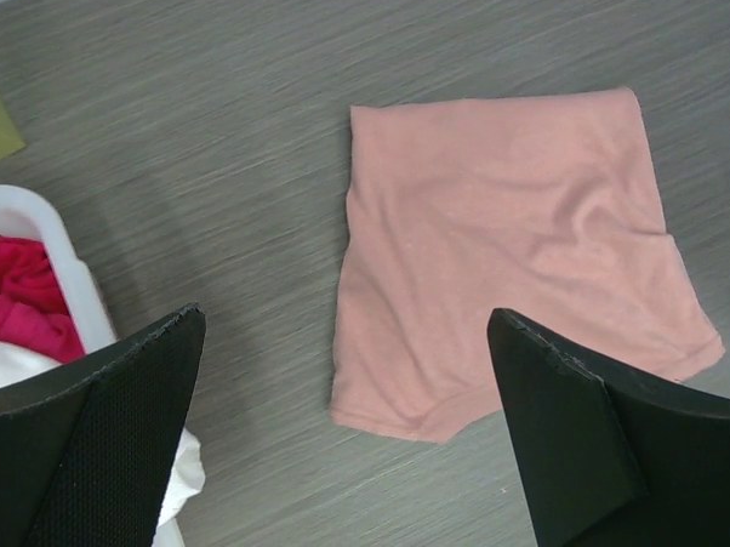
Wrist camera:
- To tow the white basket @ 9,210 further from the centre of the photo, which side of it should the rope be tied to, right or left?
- left
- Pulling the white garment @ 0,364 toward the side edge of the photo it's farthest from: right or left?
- right
